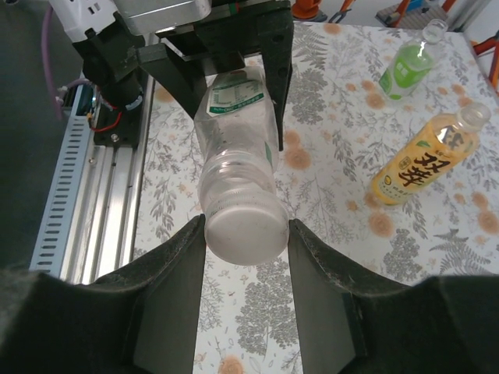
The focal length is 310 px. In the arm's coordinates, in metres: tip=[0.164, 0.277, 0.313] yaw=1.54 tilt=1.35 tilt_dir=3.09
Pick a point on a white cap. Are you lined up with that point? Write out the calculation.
White cap: at (243, 234)
Where the gripper would land, going straight down: (247, 225)
Offset right in the picture ≈ -0.003 m
Offset up in the picture ≈ -0.008 m
Picture right, in the arm's axes = (cos(yaw), sin(yaw)) = (cos(1.54), sin(1.54)) = (0.031, 1.000)
Picture up, in the arm's axes = (-sin(yaw), cos(yaw)) = (-1.000, 0.031)
Move = offset right × picture right + offset up × picture up = -0.003 × (0.031, 1.000) + (-0.008) × (-1.000, 0.031) = (0.008, -0.003) m
Goal = tip + move = (0.164, 0.277) + (0.008, -0.003) = (0.172, 0.274) m
Length of the move = √(0.008² + (-0.003)²) = 0.009 m
Lined up (within 0.02 m)? 0.009 < 0.02, so yes
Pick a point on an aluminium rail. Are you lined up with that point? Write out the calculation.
Aluminium rail: at (86, 195)
Where the gripper would land, going straight down: (247, 225)
Offset right in the picture ≈ -0.213 m
Offset up in the picture ≈ 0.147 m
Picture right, in the arm's axes = (cos(yaw), sin(yaw)) = (cos(1.54), sin(1.54)) = (0.031, 1.000)
Picture up, in the arm's axes = (-sin(yaw), cos(yaw)) = (-1.000, 0.031)
Move = offset right × picture right + offset up × picture up = -0.213 × (0.031, 1.000) + 0.147 × (-1.000, 0.031) = (-0.154, -0.208) m
Goal = tip + move = (0.164, 0.277) + (-0.154, -0.208) = (0.010, 0.069) m
Length of the move = √((-0.154)² + (-0.208)²) = 0.259 m
Lined up (within 0.02 m)? 0.259 ≥ 0.02, so no
